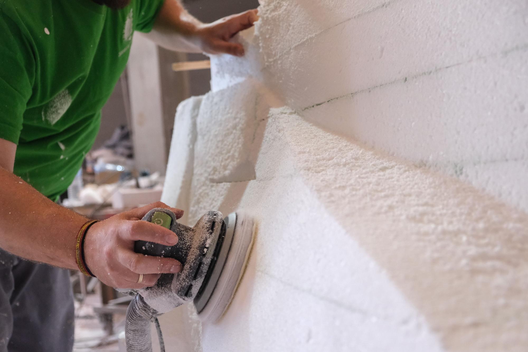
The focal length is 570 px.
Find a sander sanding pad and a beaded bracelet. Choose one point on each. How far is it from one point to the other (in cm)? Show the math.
Sander sanding pad: pixel (228, 267), depth ~ 73.6 cm
Beaded bracelet: pixel (81, 248), depth ~ 68.5 cm
Gap across the image ~ 17.6 cm
Depth gap = 73.6 - 68.5 = 5.1 cm
Straight-line distance = sqrt(gap across the image**2 + depth gap**2) = sqrt(17.6**2 + 5.1**2) = 18.3 cm
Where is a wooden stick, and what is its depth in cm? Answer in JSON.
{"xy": [191, 65], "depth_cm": 138.7}
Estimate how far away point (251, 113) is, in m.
0.900
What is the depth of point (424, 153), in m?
0.686
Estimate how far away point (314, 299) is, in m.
0.586
